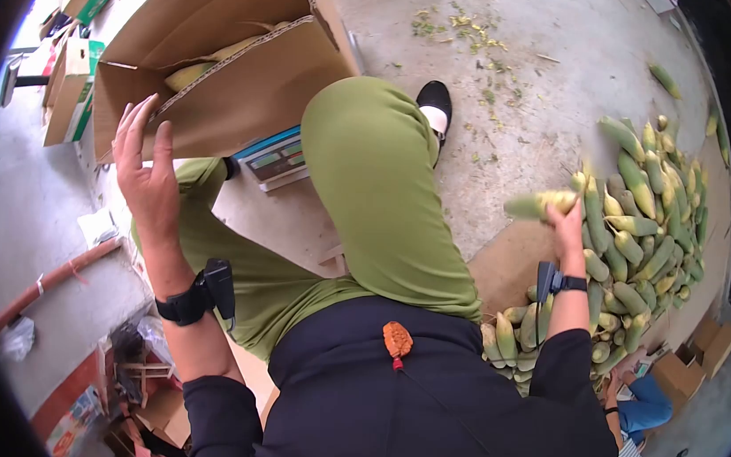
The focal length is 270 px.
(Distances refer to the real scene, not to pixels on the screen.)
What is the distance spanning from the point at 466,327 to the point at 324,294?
20.0 cm

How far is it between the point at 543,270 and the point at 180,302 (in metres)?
0.521

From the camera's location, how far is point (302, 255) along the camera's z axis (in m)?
0.756

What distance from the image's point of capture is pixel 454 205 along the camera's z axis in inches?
26.09

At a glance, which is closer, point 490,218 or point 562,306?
point 562,306

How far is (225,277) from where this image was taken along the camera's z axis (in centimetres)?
26.9

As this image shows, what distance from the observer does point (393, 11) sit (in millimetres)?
539

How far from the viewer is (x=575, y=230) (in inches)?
15.21

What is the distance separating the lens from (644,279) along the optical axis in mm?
469

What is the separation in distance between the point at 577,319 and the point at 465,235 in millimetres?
396

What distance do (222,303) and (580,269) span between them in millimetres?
544

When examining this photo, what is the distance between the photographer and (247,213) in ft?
2.433

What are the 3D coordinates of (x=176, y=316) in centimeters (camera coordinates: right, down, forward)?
(-20.1, 9.3, 22.6)

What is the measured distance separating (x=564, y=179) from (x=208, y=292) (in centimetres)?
83.3

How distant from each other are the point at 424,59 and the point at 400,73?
7.1cm

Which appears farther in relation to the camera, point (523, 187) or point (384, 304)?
point (523, 187)

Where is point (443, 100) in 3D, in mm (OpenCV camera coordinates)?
(172, -290, 551)

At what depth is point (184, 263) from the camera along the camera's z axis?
24.6 centimetres

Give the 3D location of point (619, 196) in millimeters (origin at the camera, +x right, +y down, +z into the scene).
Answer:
(739, -87, 534)

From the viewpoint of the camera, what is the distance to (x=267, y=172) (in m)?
0.650
